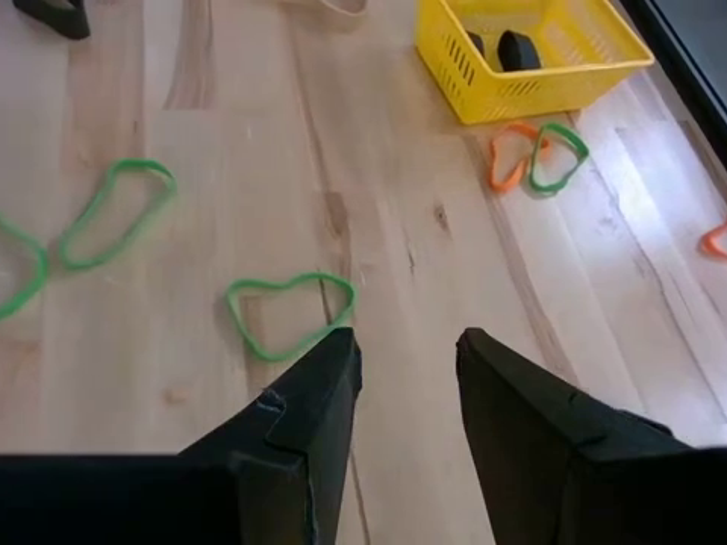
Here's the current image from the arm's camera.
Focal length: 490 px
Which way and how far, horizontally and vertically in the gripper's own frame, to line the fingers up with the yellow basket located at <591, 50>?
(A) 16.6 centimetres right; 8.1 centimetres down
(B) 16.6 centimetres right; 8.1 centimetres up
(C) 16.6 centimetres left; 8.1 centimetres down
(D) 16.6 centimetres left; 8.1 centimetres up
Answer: B
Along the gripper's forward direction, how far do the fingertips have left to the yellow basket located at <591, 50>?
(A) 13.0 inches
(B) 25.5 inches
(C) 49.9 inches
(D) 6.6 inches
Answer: A
